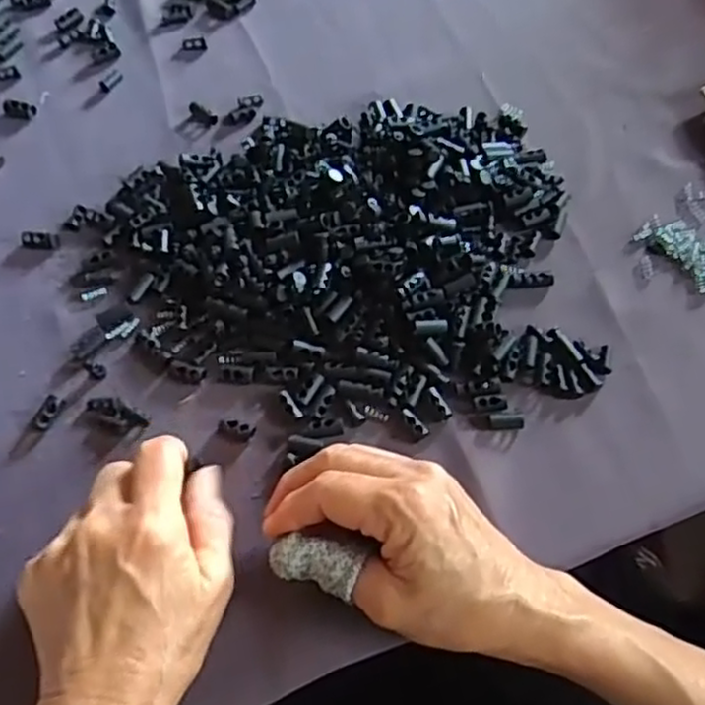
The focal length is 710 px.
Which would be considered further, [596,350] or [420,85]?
[420,85]

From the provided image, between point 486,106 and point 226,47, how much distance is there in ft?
0.605

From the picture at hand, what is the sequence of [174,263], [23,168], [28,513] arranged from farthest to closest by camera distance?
[23,168] > [174,263] > [28,513]

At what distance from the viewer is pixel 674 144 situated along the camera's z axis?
0.437 metres

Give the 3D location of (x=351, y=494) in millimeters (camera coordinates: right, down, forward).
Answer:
(1, 60, 303)

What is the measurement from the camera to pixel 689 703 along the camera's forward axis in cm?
27.9

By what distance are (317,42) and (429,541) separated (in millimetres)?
359

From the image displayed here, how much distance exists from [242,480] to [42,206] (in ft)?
0.710

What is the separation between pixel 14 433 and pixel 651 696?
1.090 feet

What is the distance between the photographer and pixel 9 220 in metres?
0.446

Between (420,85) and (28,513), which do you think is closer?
(28,513)

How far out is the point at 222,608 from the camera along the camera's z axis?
324 mm

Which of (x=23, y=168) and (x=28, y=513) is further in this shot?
(x=23, y=168)

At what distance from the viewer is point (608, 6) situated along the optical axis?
1.596ft

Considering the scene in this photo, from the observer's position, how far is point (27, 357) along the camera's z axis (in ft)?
1.342

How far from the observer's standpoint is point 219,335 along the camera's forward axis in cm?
39.7

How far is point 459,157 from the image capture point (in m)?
0.421

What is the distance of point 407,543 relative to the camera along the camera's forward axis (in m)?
0.293

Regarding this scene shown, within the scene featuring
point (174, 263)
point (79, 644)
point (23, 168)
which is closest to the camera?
point (79, 644)

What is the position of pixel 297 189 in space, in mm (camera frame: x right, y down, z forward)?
(-30, -96, 416)

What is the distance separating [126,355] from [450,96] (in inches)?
10.24

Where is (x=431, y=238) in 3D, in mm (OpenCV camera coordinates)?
(47, -65, 397)

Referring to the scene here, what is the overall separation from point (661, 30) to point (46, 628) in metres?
0.516
